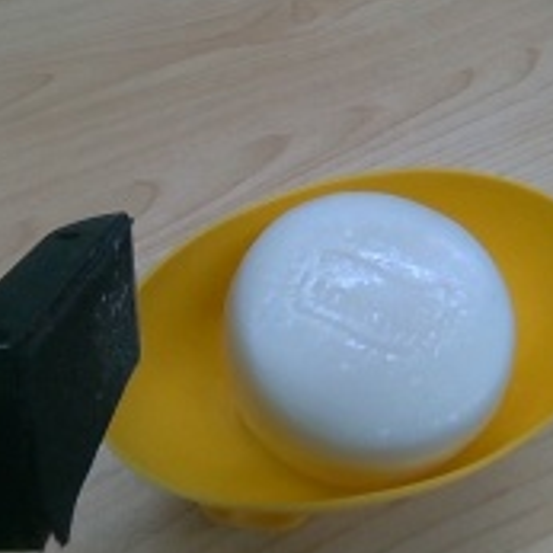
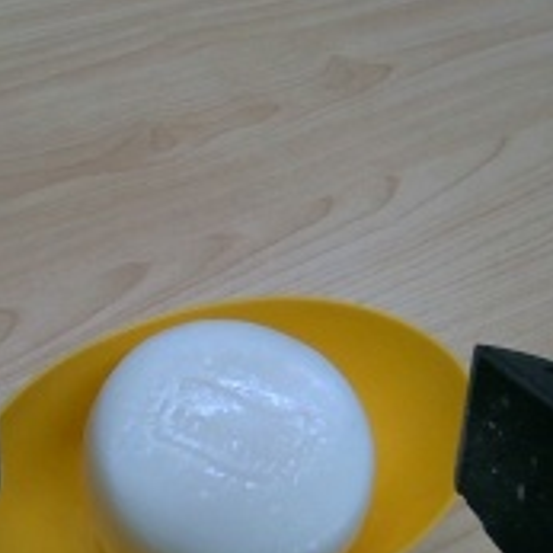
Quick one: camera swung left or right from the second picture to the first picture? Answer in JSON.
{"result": "left"}
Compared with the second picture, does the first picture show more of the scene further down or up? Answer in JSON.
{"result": "down"}
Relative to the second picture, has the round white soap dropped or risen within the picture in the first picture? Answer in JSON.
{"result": "risen"}
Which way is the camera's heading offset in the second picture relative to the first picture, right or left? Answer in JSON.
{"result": "right"}
